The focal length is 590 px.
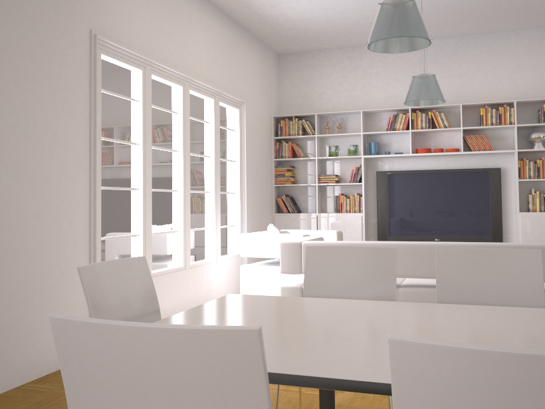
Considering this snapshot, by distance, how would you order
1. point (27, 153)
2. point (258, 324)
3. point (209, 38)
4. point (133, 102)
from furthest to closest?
1. point (209, 38)
2. point (133, 102)
3. point (27, 153)
4. point (258, 324)

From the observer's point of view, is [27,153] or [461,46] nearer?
[27,153]

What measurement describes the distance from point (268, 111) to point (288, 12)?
183 cm

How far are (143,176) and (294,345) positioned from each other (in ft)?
12.3

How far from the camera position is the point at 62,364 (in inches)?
49.6

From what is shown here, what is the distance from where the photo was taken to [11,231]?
371cm

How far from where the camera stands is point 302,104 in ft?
29.7

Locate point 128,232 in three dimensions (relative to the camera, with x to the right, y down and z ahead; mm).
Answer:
(-1255, 243, 5113)

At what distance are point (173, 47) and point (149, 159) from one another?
1.26m

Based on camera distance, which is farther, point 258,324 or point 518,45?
point 518,45

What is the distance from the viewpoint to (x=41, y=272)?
3985 millimetres

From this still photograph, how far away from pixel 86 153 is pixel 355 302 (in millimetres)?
2708

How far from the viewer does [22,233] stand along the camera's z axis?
12.5ft

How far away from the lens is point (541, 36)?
801 cm

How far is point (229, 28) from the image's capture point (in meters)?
7.23

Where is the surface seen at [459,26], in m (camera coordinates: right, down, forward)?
(2.50, -2.38, 7.89)

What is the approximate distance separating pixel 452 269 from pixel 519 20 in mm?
5913

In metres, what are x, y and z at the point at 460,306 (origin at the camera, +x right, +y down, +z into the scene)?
(0.77, 0.42, 2.47)

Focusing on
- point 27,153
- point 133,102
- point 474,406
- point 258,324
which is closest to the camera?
point 474,406

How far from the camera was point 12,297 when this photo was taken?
3.73 metres

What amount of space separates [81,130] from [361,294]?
2556mm

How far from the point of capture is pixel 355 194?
852cm
